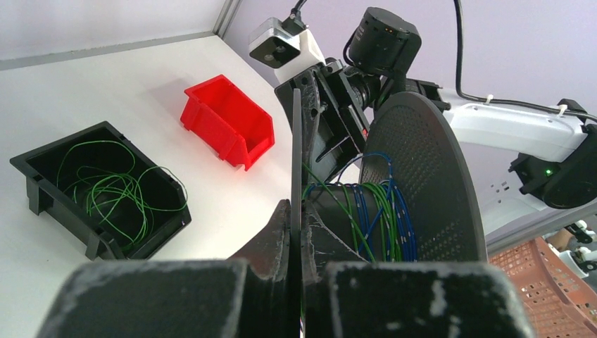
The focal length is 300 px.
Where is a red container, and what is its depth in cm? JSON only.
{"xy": [235, 137], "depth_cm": 55.8}
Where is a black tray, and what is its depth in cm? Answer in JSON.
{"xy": [38, 163], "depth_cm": 35.4}
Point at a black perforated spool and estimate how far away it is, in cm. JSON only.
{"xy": [411, 134], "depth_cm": 16.4}
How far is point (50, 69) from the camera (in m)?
0.513
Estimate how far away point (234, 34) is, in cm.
92.0
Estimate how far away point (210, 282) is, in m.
0.032
